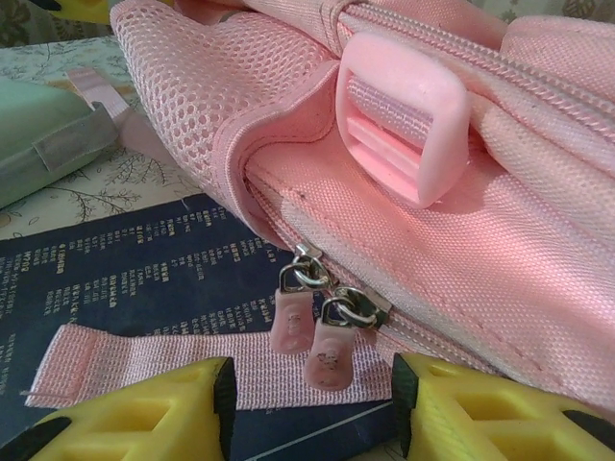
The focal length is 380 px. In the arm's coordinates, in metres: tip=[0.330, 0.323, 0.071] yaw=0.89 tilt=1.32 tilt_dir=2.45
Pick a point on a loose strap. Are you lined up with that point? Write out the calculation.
Loose strap: at (144, 370)
Where the gripper would land, going straight down: (314, 379)
Offset right in the image ≈ -0.055 m
Offset up in the image ≈ 0.019 m
Image right, in the arm's axes = (cos(yaw), sin(yaw)) = (cos(0.89), sin(0.89)) = (0.629, 0.777)
Image up, in the arm's axes = (-sin(yaw), cos(yaw)) = (-0.777, 0.629)
Move = offset right × image right + offset up × image up = -0.055 × (0.629, 0.777) + 0.019 × (-0.777, 0.629) = (-0.049, -0.031) m
Target = tip + move = (0.330, 0.323) + (-0.049, -0.031) = (0.281, 0.292) m
Distance to move = √((-0.049)² + (-0.031)²) = 0.058 m
Lined up (within 0.02 m)? 0.058 ≥ 0.02, so no
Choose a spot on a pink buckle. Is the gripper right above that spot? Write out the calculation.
Pink buckle: at (404, 115)
Where the gripper would land, going straight down: (314, 379)
Offset right in the image ≈ 0.015 m
Offset up in the image ≈ 0.028 m
Image right, in the arm's axes = (cos(yaw), sin(yaw)) = (cos(0.89), sin(0.89)) = (0.629, 0.777)
Image up, in the arm's axes = (-sin(yaw), cos(yaw)) = (-0.777, 0.629)
Move = offset right × image right + offset up × image up = 0.015 × (0.629, 0.777) + 0.028 × (-0.777, 0.629) = (-0.012, 0.029) m
Target = tip + move = (0.330, 0.323) + (-0.012, 0.029) = (0.318, 0.352) m
Distance to move = √((-0.012)² + 0.029²) = 0.031 m
Lined up (within 0.02 m)? 0.031 ≥ 0.02, so no
